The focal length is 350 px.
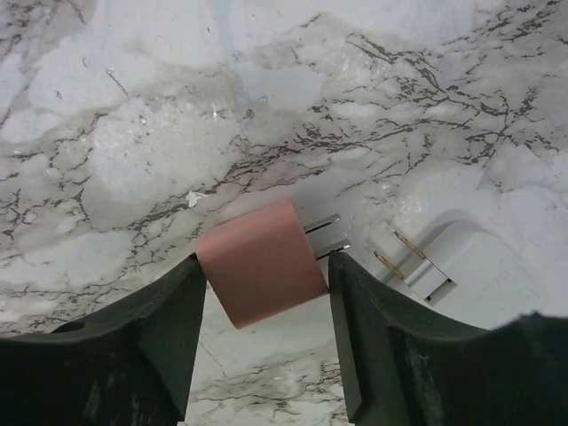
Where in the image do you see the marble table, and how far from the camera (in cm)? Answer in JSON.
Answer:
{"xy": [133, 133], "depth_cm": 14.9}

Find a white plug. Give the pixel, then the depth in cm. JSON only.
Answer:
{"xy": [461, 271], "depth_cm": 14.7}

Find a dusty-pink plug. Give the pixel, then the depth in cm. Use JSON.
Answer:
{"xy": [262, 262], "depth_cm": 13.4}

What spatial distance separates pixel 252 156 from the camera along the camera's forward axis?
15.0 cm

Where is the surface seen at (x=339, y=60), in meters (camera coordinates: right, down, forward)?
(0.021, -0.061, 0.138)

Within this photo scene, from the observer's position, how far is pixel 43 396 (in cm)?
4.8

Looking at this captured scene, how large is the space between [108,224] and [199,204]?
45mm

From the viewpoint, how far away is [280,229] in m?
0.131

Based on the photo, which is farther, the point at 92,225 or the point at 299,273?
the point at 92,225

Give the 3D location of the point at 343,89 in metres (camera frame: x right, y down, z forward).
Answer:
(0.023, -0.051, 0.141)

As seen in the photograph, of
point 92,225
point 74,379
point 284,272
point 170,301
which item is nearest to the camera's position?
point 74,379

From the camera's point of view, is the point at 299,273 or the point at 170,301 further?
the point at 299,273

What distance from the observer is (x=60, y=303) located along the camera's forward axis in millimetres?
176

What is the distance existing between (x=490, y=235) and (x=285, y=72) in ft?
0.352

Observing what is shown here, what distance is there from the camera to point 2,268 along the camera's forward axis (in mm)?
171

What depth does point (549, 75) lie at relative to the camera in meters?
0.136

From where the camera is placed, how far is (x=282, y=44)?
136 mm

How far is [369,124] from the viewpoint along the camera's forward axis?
144mm

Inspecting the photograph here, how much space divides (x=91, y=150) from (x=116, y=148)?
1.1 centimetres

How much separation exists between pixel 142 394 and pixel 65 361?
0.030 metres
